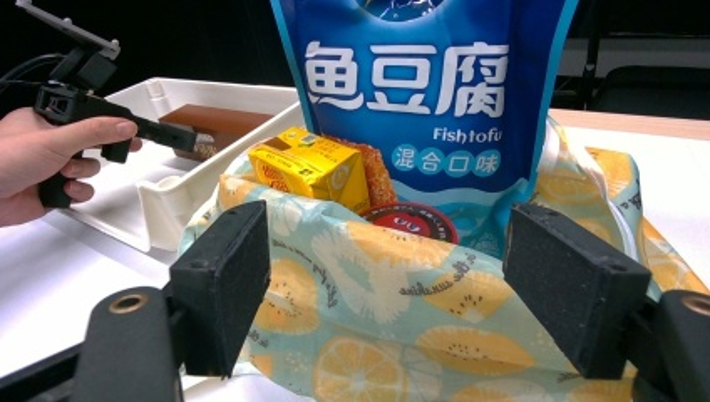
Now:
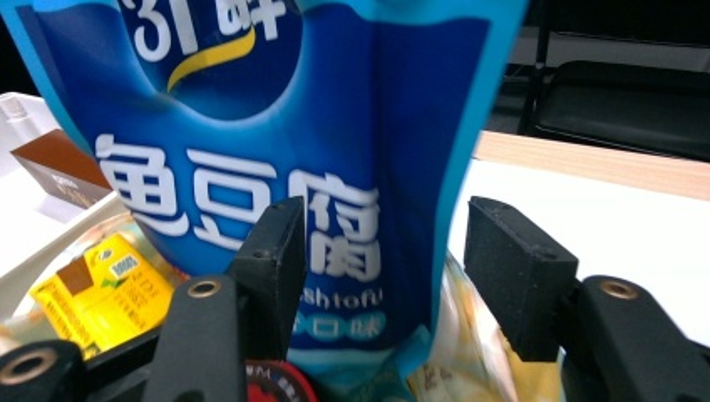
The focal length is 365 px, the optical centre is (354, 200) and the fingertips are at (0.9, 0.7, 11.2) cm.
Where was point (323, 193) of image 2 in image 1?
[471, 55]
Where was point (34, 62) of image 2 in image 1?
[274, 1]
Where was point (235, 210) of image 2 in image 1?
[402, 82]
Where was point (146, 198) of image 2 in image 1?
[335, 84]
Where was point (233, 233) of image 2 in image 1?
[399, 100]
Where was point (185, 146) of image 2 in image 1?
[369, 43]
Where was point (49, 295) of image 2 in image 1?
[265, 151]
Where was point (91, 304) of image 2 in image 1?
[296, 153]
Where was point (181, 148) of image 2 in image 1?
[366, 45]
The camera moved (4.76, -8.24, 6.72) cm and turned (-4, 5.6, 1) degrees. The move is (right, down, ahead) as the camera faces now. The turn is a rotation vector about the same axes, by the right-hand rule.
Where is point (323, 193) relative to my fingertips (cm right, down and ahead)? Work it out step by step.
In image 1: (471, 55)
Lens distortion: small
Without the rotation = (471, 55) rotated by (4, -5.6, -1) degrees = (433, 27)
Shift in y = 27 − 193 = -166 px
Pixels from centre = 27 − 200 = -173 px
Depth = (focal length × move down − pixels from centre × move ahead) ÷ shift = (365 × (-8.24) − (-173) × 6.72) ÷ (-166) = (-3007.6 − (-1162.56)) ÷ (-166) = -1845.04 ÷ (-166) = 11.1 cm
Right of the camera = (x − centre x) × depth ÷ focal length = (323 − 354) × 11.1 ÷ 365 = -0.9 cm
Down from the camera = (y − centre y) × depth ÷ focal length = (193 − 200) × 11.1 ÷ 365 = -0.2 cm
From the fingertips = (right, down, depth) − fingertips = (-0.9, -0.2, 11.1) − (0.9, 0.7, 11.2) = (-1.8, -0.9, -0.1) cm
Would the fingertips close on that exact spot? yes
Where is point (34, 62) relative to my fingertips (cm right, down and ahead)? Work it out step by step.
In image 1: (274, 1)
Lens distortion: small
Without the rotation = (274, 1) rotated by (4, -5.6, -1) degrees = (227, -38)
Shift in x = 227 − 34 = 193 px
Pixels from centre = 227 − 354 = -127 px
Depth = (focal length × move right − pixels from centre × move ahead) ÷ shift = (365 × 4.76 − (-127) × 6.72) ÷ 193 = (1737.4 − (-853.44)) ÷ 193 = 2590.84 ÷ 193 = 13.4 cm
Right of the camera = (x − centre x) × depth ÷ focal length = (34 − 354) × 13.4 ÷ 365 = -11.7 cm
Down from the camera = (y − centre y) × depth ÷ focal length = (62 − 200) × 13.4 ÷ 365 = -5.1 cm
From the fingertips = (right, down, depth) − fingertips = (-11.7, -5.1, 13.4) − (0.9, 0.7, 11.2) = (-12.6, -5.8, 2.2) cm
Would the fingertips close on that exact spot? no
